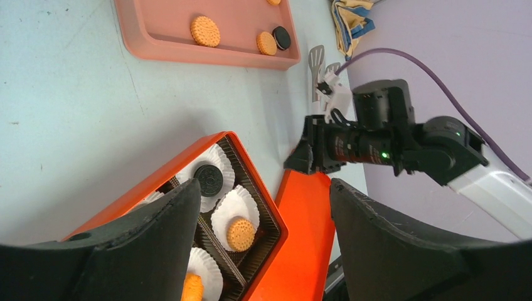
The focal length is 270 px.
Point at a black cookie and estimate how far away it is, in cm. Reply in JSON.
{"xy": [207, 174], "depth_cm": 38.2}
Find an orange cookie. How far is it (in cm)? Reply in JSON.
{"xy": [204, 28], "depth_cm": 39.4}
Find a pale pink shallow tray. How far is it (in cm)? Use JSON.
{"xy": [155, 20], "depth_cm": 35.4}
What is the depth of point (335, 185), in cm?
13.6
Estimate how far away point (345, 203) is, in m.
0.118
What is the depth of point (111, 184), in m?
0.303
